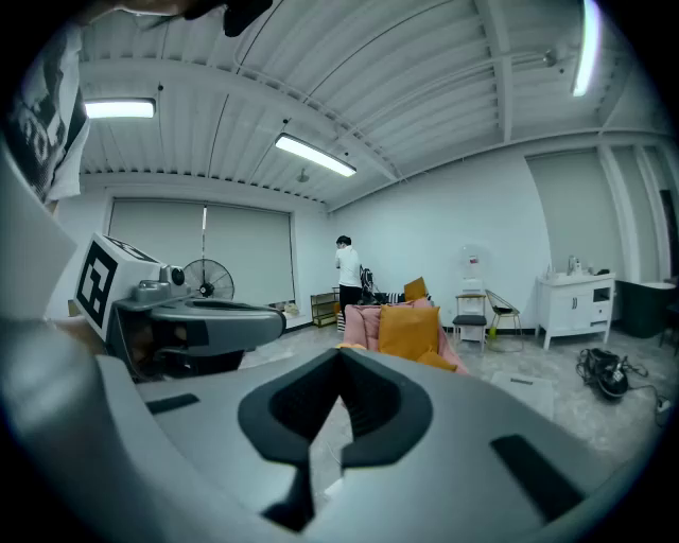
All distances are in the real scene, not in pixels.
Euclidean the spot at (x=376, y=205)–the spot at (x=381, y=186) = 41 cm
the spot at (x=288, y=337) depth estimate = 275 cm
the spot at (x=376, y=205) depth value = 306 cm
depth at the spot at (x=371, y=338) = 103 cm
